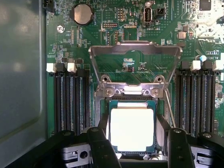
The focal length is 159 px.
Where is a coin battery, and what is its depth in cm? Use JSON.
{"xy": [81, 14], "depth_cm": 15.8}
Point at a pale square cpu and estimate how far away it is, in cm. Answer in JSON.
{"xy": [132, 133], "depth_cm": 14.3}
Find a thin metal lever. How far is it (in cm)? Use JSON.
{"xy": [171, 112], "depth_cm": 15.3}
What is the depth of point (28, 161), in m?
0.075
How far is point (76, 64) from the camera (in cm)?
16.6
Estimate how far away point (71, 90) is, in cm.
16.2
